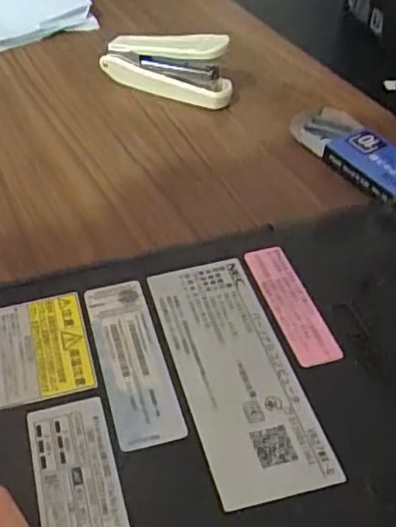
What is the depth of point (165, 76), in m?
0.37
